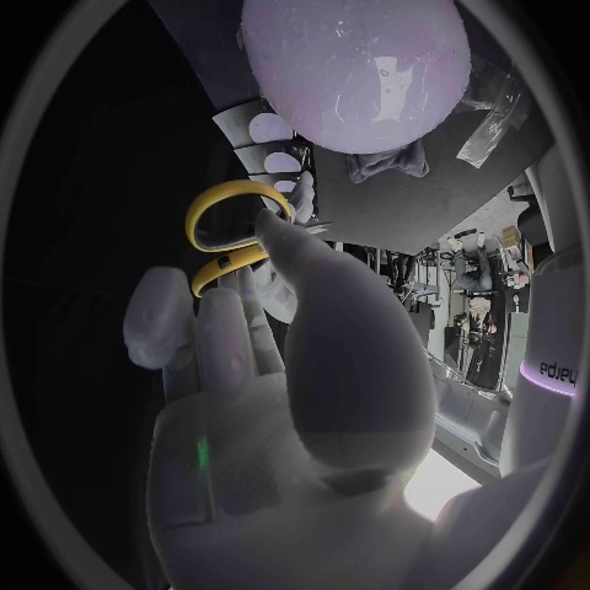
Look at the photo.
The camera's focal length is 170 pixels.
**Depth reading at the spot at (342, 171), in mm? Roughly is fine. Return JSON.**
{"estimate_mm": 313}

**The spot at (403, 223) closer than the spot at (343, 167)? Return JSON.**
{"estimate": false}

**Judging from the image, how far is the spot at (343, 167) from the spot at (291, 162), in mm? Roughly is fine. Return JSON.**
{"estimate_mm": 111}

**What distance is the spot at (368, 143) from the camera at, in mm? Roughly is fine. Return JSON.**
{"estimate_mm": 89}

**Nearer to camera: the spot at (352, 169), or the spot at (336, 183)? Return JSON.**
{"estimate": "spot at (352, 169)"}

